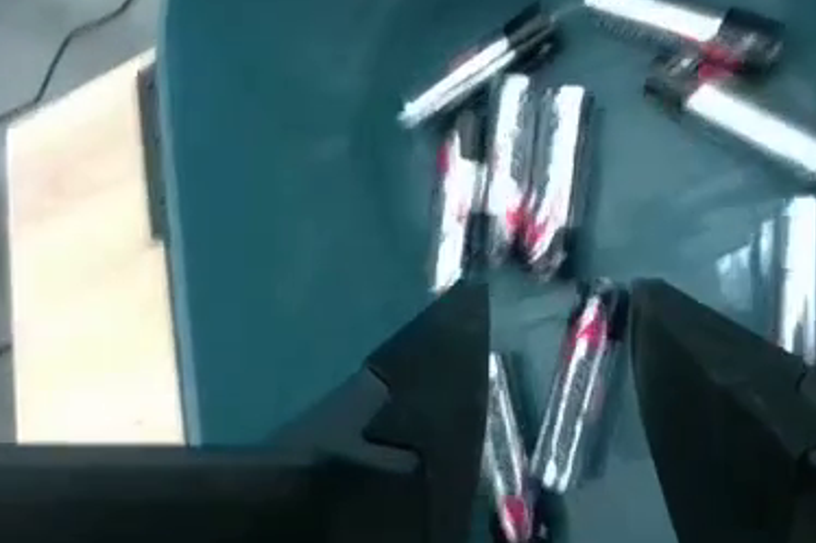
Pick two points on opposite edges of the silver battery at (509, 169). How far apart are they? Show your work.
Real size ≈ 5.1 cm
Edges: (503, 263), (516, 74)
Apparent size = √((516 − 503)² + (263 − 74)²) = 189 px
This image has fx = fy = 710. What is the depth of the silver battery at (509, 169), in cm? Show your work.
Distance = focal length × real size / apparent size = 710 × 5.1 / 189 = 19.2 cm
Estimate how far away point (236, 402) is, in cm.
13.8
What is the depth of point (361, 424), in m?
0.064
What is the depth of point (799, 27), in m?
0.172
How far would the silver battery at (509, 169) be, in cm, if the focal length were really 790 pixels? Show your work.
Distance = focal length × real size / apparent size = 790 × 5.1 / 189 = 21.3 cm
